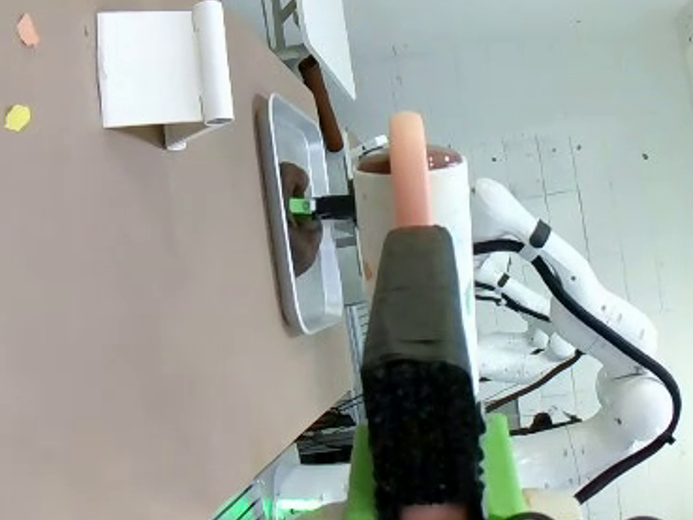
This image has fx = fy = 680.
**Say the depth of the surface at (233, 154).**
approx. 0.83m

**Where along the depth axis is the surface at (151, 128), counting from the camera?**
approx. 0.62m

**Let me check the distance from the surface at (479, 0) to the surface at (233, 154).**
approx. 3.06m

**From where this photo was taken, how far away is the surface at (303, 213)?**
approx. 1.05m

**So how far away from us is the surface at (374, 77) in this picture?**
approx. 3.98m

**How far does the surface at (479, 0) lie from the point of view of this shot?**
approx. 3.48m

